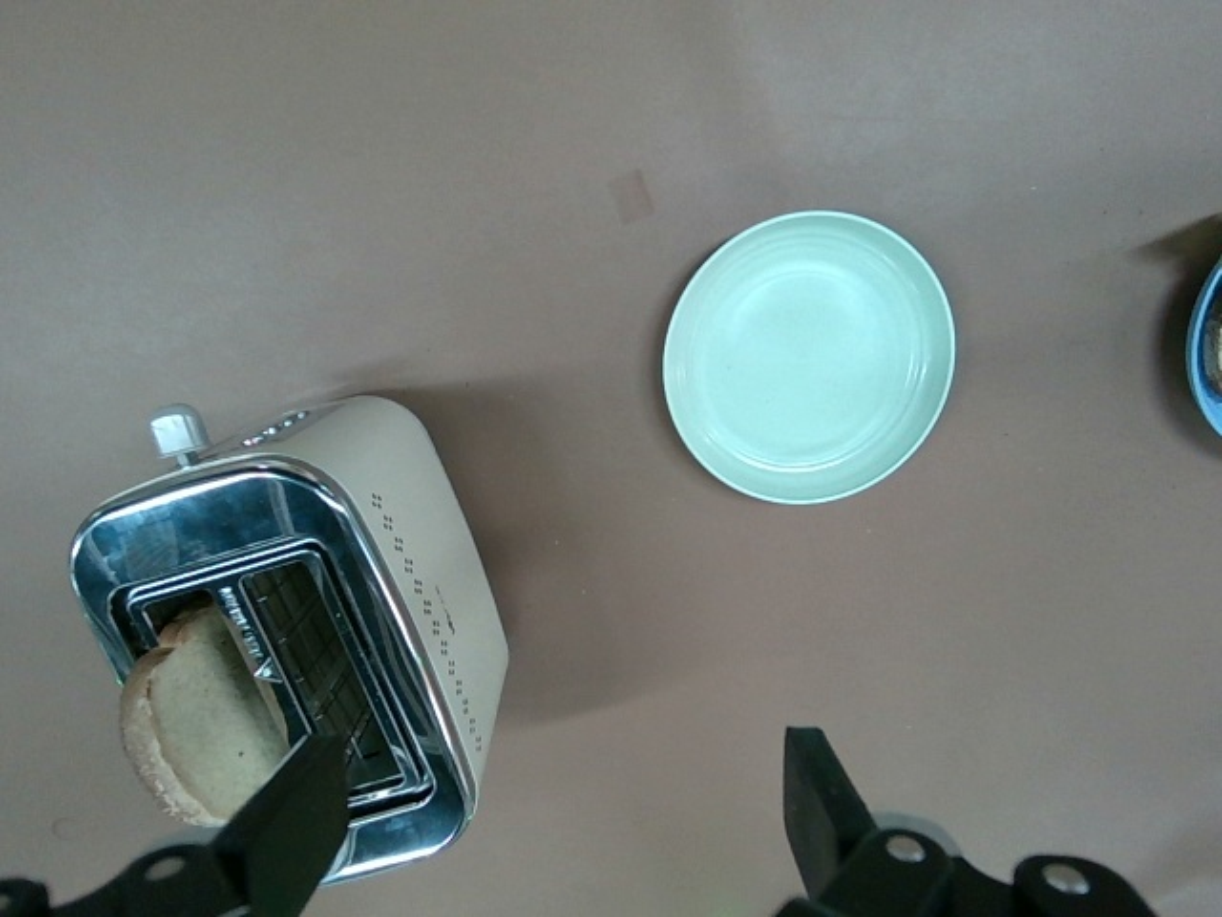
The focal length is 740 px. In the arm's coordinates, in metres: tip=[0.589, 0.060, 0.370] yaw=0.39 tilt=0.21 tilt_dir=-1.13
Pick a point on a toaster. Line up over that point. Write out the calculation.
Toaster: at (316, 526)
Where the gripper would land: (595, 399)
Gap right in the picture ≈ -0.133 m
Gap up in the picture ≈ -0.021 m
Picture right, in the arm's axes = (cos(yaw), sin(yaw)) = (cos(0.39), sin(0.39)) = (0.925, 0.380)
Picture up, in the arm's axes = (-sin(yaw), cos(yaw)) = (-0.380, 0.925)
Move = gap right × picture right + gap up × picture up = -0.133 × (0.925, 0.380) + (-0.021) × (-0.380, 0.925) = (-0.115, -0.070) m
Target = tip + move = (0.589, 0.060) + (-0.115, -0.070) = (0.474, -0.010) m
Distance to move = √((-0.115)² + (-0.070)²) = 0.135 m
Lined up to begin with (within 0.02 m)? 0.135 ≥ 0.02, so no
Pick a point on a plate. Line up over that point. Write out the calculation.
Plate: at (808, 358)
Where the gripper would land: (595, 399)
Gap right in the picture ≈ 0.149 m
Gap up in the picture ≈ 0.028 m
Picture right, in the arm's axes = (cos(yaw), sin(yaw)) = (cos(0.39), sin(0.39)) = (0.925, 0.380)
Picture up, in the arm's axes = (-sin(yaw), cos(yaw)) = (-0.380, 0.925)
Move = gap right × picture right + gap up × picture up = 0.149 × (0.925, 0.380) + 0.028 × (-0.380, 0.925) = (0.127, 0.083) m
Target = tip + move = (0.589, 0.060) + (0.127, 0.083) = (0.716, 0.143) m
Distance to move = √(0.127² + 0.083²) = 0.152 m
Lined up to begin with (within 0.02 m)? 0.152 ≥ 0.02, so no
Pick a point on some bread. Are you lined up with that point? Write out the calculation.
Bread: at (205, 744)
Where the gripper would land: (595, 399)
Gap right in the picture ≈ -0.192 m
Gap up in the picture ≈ -0.124 m
Picture right, in the arm's axes = (cos(yaw), sin(yaw)) = (cos(0.39), sin(0.39)) = (0.925, 0.380)
Picture up, in the arm's axes = (-sin(yaw), cos(yaw)) = (-0.380, 0.925)
Move = gap right × picture right + gap up × picture up = -0.192 × (0.925, 0.380) + (-0.124) × (-0.380, 0.925) = (-0.130, -0.188) m
Target = tip + move = (0.589, 0.060) + (-0.130, -0.188) = (0.459, -0.128) m
Distance to move = √((-0.130)² + (-0.188)²) = 0.229 m
Lined up (within 0.02 m)? 0.229 ≥ 0.02, so no
